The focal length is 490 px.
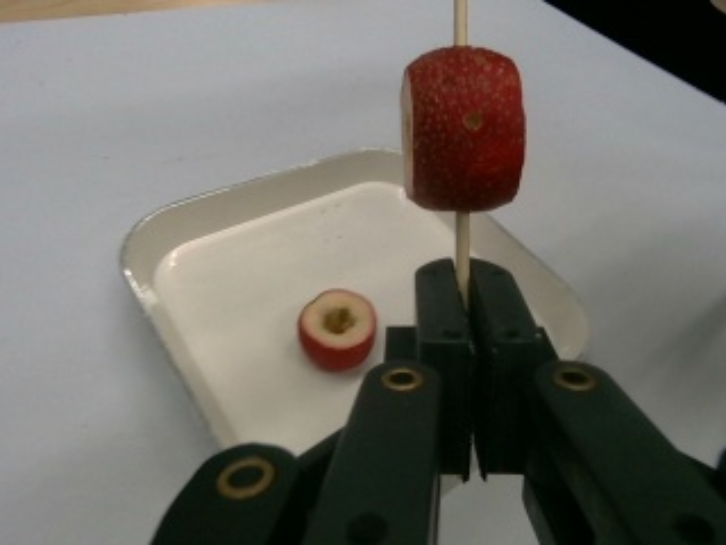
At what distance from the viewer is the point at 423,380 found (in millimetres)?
71

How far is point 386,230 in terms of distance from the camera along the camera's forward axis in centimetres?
24.3

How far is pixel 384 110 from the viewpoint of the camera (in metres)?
0.324

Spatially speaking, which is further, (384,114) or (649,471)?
(384,114)

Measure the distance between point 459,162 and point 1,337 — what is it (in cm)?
18.4

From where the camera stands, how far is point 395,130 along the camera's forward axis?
1.014 feet

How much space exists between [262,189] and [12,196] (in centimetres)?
11.1

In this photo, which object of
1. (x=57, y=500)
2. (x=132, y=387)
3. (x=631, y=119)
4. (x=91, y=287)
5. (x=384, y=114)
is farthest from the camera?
(x=631, y=119)

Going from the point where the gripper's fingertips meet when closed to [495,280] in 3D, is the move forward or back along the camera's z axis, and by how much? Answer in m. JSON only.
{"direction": "back", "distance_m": 0.017}

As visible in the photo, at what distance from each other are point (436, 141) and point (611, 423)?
5.3 cm

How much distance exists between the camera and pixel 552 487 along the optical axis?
0.219ft

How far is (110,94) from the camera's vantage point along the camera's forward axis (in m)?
0.298

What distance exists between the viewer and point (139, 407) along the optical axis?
17.5cm

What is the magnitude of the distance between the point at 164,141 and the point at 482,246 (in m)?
0.178

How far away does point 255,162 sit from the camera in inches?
10.69

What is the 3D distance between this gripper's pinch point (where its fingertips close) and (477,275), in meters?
0.017

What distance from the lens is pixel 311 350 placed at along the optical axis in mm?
179

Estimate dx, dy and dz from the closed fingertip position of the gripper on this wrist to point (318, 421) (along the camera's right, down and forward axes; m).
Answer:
(-0.035, 0.045, 0.063)

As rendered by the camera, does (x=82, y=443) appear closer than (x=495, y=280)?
No

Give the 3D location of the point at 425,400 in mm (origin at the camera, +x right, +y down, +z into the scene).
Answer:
(9, 17, 67)

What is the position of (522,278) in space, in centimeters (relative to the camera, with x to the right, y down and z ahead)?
(7.4, 0.3, 22.2)

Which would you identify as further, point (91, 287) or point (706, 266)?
point (706, 266)

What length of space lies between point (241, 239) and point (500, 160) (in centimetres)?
16.4

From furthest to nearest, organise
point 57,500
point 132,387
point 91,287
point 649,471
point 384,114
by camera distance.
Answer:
point 384,114
point 91,287
point 132,387
point 57,500
point 649,471

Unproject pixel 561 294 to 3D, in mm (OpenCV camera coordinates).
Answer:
(87, 9, 208)

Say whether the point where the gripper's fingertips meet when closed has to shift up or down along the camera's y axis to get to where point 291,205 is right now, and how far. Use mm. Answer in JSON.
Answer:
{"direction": "up", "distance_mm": 40}

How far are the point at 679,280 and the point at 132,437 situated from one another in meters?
0.259
